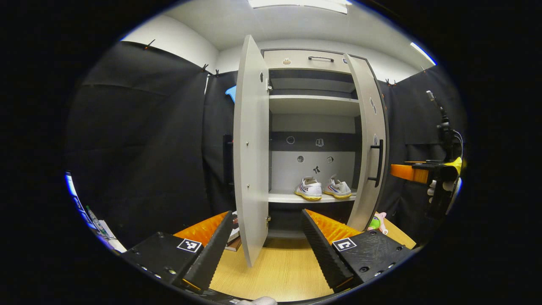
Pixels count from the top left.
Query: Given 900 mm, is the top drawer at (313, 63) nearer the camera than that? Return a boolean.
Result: True
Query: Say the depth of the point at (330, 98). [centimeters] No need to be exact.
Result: 43
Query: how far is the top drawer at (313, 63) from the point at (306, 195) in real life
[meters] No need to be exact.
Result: 0.60
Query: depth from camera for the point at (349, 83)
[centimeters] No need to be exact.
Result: 49
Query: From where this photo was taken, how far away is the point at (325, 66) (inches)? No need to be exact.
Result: 16
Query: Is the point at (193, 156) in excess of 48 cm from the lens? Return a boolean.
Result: True
